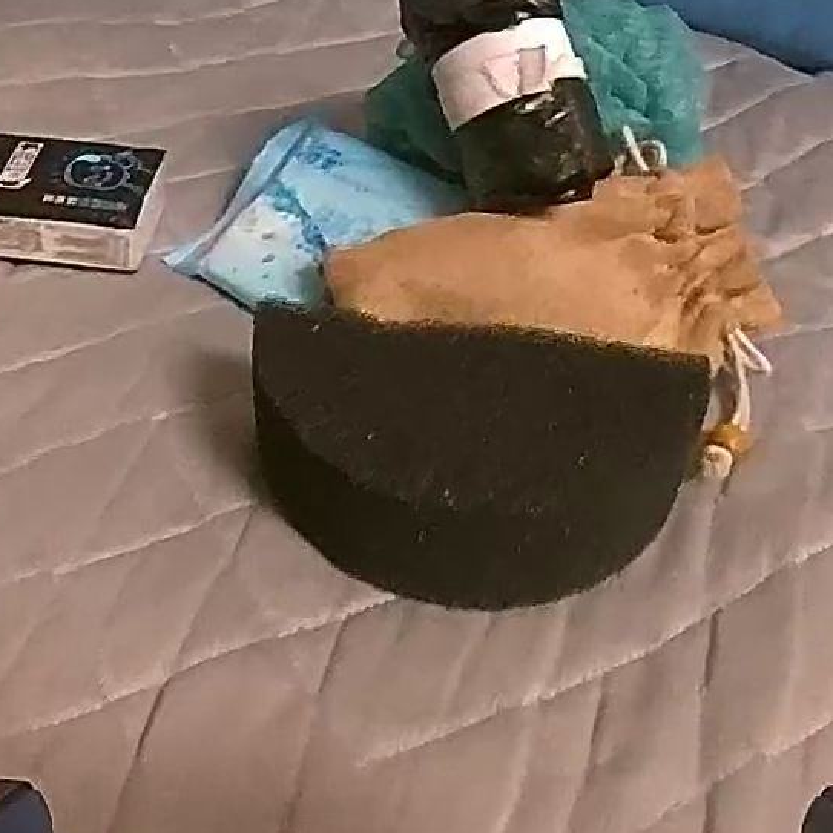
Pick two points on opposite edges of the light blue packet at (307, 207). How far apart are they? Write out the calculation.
Physical span ≈ 7.7 cm
Edge pixels: (197, 281), (390, 153)
Span in pixels = sqrt((390 - 197)^2 + (281 - 153)^2) = 232 px
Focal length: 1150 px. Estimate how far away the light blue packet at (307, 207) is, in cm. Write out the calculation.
Depth = focal length * physical span / span in pixels = 1150 * 7.7 / 232 = 38.2 cm
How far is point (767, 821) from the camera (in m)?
0.257
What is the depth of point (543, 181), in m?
0.315
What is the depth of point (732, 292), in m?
0.339
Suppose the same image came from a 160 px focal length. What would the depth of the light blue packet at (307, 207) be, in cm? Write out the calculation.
Depth = focal length * physical span / span in pixels = 160 * 7.7 / 232 = 5.3 cm
